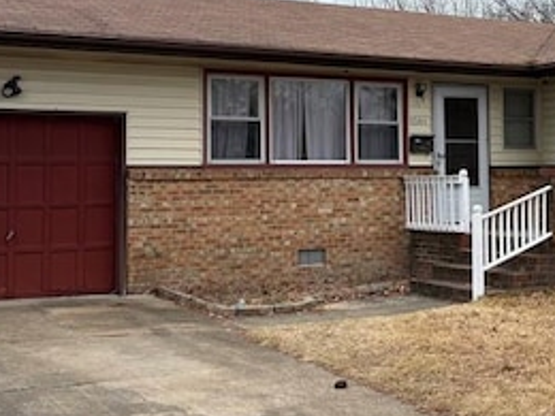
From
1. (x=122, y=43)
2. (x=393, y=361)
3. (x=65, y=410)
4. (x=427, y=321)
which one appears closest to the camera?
(x=65, y=410)

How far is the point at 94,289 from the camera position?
43.8 feet

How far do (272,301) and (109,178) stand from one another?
2.52m

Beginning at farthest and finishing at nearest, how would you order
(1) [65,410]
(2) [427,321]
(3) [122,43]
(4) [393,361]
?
(3) [122,43], (2) [427,321], (4) [393,361], (1) [65,410]

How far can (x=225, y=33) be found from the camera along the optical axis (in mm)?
14019

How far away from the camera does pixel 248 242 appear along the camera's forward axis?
13714 mm

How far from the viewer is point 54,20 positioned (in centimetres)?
1295

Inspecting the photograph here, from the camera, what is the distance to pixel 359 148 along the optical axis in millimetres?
14619

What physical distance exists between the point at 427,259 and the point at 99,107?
4712 mm

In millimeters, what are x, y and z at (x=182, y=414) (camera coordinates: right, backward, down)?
(-593, -7032, 1322)

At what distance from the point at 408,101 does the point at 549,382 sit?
312 inches

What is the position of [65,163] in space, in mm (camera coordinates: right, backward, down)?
(-2522, -13117, -554)

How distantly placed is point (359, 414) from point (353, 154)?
7.85 metres

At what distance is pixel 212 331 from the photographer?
10.4 meters

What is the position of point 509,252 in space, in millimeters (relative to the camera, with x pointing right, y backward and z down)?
(2829, -12742, 557)

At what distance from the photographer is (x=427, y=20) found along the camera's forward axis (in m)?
18.1

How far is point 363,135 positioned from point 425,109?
42.6 inches

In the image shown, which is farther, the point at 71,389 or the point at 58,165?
the point at 58,165

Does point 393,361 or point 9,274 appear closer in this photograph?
point 393,361

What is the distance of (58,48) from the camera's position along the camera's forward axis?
12.6 m

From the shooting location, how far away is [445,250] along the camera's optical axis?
13.9 metres

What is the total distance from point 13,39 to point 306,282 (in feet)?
15.6

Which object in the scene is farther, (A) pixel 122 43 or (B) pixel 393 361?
(A) pixel 122 43
